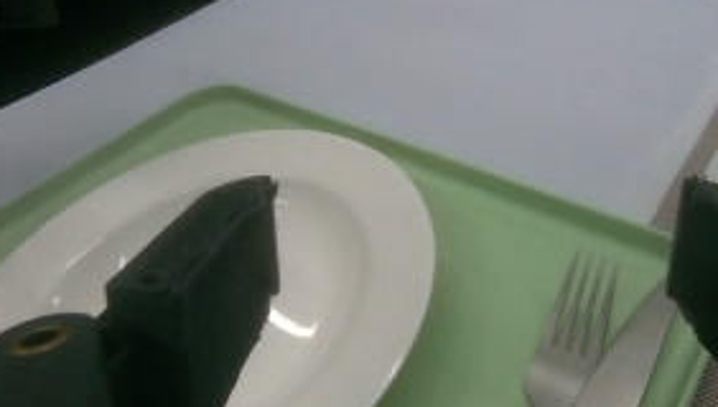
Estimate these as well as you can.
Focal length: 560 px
Operator: Are the camera and the knife at <614, 382> separated by more than 100 mm? (yes/no)
Robot: yes
Operator: distance from camera to point <311, 92>? I need it in millimeters.
Robot: It's roughly 424 mm from the lens.
Operator: Compare the depth of the fork at <558, 354> and point <413, 176>; which is closer to the camera?
Robot: The fork at <558, 354>, by the look of it.
Operator: Depth of point <98, 225> from the viewer? I need it in millimeters.
Robot: I'd estimate 298 mm.
Operator: what's the real distance the knife at <614, 382> to the fork at <558, 354>
I need it in millimeters.
Robot: Best guess: 23 mm.
Operator: How much greater is the camera distance to point <85, 268> than to point <614, 334>? I need it in millimeters.
Robot: Around 68 mm, I think.
Operator: How far does point <594, 143> lie from the point of view of this shot? I need it in millimeters.
Robot: 309 mm or so.
